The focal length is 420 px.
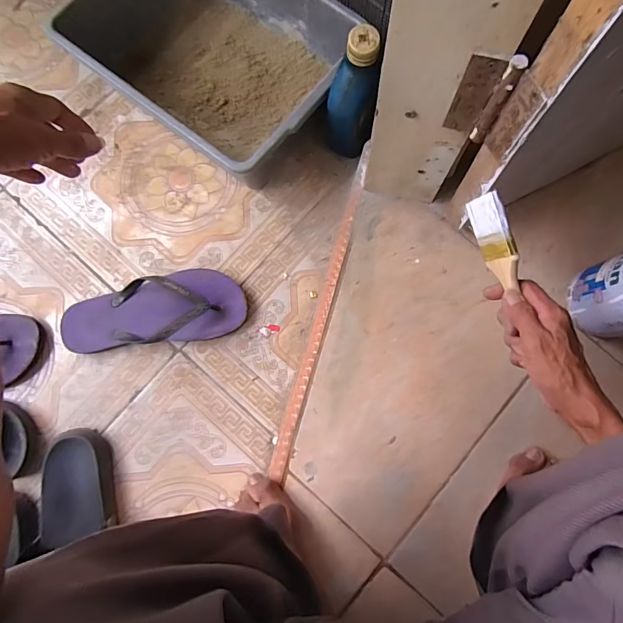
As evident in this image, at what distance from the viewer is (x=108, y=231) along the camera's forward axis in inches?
26.96

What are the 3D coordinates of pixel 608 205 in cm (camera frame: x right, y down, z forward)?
(45.2, -16.1, 59.0)

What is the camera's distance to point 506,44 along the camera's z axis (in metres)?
0.300

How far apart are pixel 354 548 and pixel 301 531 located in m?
0.069

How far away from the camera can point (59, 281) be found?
679 mm

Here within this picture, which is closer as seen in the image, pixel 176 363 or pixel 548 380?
pixel 548 380

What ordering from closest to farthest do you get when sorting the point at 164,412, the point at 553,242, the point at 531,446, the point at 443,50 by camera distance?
1. the point at 443,50
2. the point at 531,446
3. the point at 553,242
4. the point at 164,412

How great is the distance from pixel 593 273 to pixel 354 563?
1.575 ft

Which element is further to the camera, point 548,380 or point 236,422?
point 236,422

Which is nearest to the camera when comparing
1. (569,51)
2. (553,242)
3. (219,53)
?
(569,51)

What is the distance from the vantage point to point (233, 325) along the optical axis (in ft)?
2.089

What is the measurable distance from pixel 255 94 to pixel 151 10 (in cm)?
22.6

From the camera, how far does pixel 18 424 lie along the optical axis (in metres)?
0.629

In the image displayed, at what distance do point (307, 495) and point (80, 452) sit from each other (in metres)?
0.319

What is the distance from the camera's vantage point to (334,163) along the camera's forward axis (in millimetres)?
686

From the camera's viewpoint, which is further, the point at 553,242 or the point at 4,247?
the point at 4,247

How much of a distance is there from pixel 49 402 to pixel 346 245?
50.0cm

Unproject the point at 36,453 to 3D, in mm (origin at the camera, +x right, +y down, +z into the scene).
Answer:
(-389, 201, 637)

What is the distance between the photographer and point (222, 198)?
68.7cm

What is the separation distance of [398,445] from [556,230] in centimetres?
38.4

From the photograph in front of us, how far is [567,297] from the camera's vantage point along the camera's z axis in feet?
1.822

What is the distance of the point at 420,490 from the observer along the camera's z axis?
53.7cm

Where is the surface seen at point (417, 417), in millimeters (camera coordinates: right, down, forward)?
(142, 140, 549)
